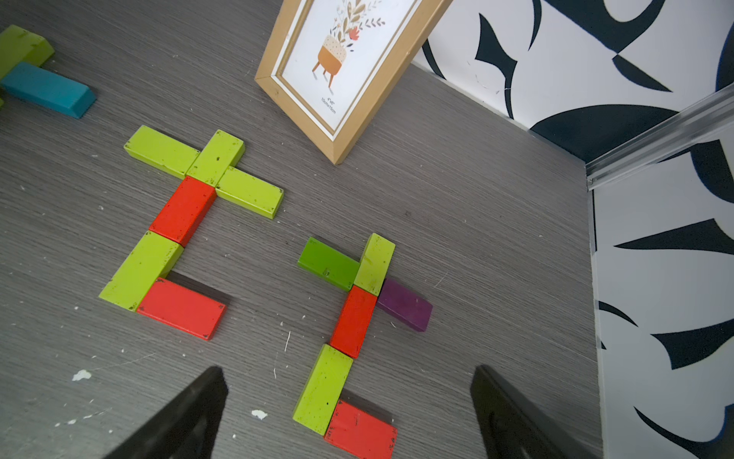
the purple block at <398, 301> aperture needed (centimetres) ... 3.1
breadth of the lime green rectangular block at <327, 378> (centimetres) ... 3.0
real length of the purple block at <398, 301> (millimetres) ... 59
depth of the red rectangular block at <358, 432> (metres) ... 0.220
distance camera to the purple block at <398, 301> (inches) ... 10.5
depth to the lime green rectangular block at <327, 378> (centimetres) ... 22.6
